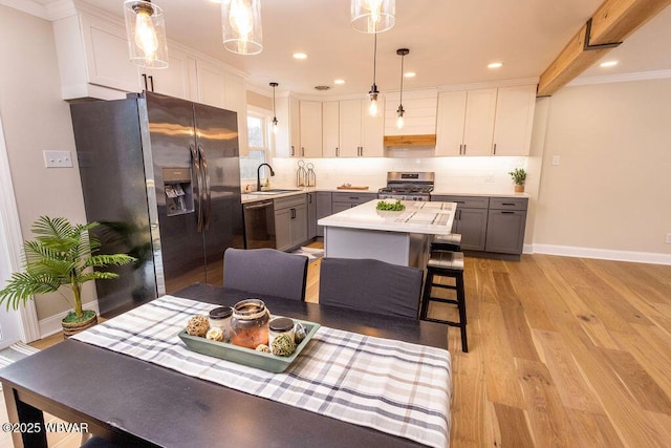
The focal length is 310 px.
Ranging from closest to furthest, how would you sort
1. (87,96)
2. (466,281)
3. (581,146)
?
(87,96), (466,281), (581,146)

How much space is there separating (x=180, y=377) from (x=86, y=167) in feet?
8.04

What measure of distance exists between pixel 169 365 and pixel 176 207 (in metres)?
1.92

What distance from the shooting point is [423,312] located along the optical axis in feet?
7.62

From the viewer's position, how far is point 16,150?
2.19m

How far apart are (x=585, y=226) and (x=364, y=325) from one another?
4644mm

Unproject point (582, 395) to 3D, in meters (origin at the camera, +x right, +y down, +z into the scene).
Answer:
(1.43, 0.99, 1.82)

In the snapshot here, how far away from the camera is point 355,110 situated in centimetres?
506

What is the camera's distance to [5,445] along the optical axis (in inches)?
59.2

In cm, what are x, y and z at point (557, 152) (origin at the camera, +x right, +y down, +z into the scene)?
(305, -98, 432)

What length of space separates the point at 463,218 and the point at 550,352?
93.9 inches

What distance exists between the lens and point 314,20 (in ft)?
8.14

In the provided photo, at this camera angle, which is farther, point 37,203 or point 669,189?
point 669,189

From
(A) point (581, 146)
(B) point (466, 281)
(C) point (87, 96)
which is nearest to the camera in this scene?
(C) point (87, 96)

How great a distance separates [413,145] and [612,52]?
240 centimetres

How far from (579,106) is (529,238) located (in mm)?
1854

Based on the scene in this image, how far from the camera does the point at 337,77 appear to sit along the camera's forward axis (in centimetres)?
402

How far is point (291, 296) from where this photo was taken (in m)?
1.42

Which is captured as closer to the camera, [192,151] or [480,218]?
[192,151]

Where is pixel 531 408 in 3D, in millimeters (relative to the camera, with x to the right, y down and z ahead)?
(1072, 1012, 1723)

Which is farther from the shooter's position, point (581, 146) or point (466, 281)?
point (581, 146)

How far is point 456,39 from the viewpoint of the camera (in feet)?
9.35

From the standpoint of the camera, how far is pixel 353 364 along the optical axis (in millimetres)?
889
